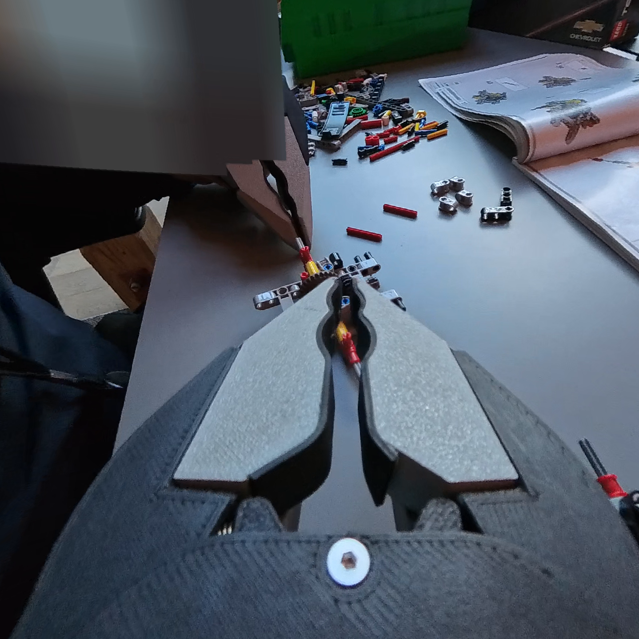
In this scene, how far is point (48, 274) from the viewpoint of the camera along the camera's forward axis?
1.67m

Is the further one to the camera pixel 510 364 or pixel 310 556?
pixel 510 364

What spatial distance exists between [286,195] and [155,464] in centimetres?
24.1

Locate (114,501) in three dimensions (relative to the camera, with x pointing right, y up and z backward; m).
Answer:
(-0.034, -0.031, -0.064)

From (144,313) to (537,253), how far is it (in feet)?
0.94

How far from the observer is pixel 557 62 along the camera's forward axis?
44.4 cm

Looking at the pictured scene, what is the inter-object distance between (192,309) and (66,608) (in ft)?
0.75

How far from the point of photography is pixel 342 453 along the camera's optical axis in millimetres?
177

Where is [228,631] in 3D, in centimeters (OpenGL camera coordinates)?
(-1.1, -3.8, -4.5)

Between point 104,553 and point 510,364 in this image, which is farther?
point 510,364

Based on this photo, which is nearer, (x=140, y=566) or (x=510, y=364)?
(x=140, y=566)

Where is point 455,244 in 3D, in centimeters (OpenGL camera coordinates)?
(10.2, 5.7, -26.0)

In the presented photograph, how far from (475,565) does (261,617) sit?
0.03m

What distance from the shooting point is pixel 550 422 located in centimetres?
16.5

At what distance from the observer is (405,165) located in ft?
1.14

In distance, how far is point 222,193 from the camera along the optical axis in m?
0.38

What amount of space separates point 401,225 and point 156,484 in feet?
0.86

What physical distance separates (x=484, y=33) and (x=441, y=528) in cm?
78.5

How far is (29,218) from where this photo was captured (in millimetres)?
382

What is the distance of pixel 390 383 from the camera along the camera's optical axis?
0.08 meters

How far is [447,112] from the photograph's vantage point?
0.41m
